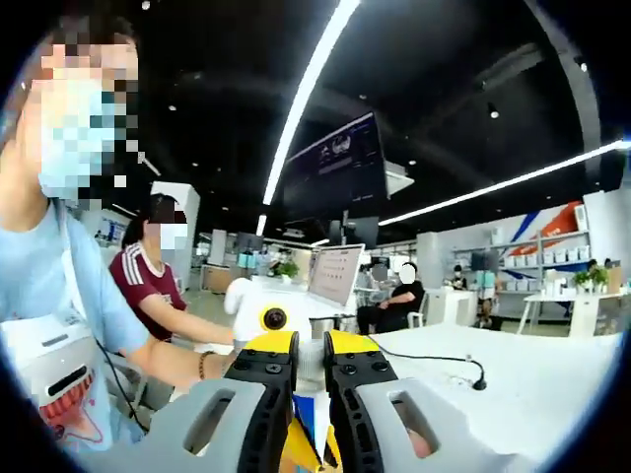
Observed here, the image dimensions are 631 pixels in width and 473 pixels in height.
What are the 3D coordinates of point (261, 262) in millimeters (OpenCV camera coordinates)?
(-1015, 510, 4059)

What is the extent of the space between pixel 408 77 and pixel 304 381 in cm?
263.1

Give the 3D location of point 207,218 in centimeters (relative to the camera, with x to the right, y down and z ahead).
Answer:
(-297.4, -53.3, 536.7)

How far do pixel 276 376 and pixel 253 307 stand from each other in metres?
0.119

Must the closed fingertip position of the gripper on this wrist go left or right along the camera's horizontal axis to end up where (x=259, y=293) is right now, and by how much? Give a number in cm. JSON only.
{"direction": "left", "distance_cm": 6.0}

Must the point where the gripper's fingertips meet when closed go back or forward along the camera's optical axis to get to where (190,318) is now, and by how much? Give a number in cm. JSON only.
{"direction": "forward", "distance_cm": 36.2}

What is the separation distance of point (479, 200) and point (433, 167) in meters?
1.834

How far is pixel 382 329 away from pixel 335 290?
64.43 inches

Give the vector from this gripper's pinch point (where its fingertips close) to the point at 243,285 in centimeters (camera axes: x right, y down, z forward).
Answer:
(-8.2, -0.6, 7.3)

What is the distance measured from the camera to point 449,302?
2657mm

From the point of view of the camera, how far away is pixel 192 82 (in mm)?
1753

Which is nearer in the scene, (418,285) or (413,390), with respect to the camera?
(413,390)

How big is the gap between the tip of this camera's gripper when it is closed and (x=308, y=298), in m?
0.808

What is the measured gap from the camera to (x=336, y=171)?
780mm

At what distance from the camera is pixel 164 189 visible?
3.815 m

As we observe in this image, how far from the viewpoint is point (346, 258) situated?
2.526ft

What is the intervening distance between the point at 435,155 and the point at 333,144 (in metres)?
2.867

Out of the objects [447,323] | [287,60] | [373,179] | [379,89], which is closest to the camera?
[373,179]

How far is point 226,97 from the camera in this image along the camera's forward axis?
2085 mm

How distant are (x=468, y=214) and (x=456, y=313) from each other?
2934 mm

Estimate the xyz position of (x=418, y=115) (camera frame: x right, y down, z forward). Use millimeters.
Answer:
(1378, -1582, 2127)

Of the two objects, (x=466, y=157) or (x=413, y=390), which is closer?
(x=413, y=390)

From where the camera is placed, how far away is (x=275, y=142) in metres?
3.012

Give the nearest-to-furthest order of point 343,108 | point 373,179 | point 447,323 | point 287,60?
1. point 373,179
2. point 447,323
3. point 287,60
4. point 343,108

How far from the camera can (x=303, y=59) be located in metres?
1.613

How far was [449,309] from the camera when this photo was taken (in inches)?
103.45

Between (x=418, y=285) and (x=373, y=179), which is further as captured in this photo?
(x=418, y=285)
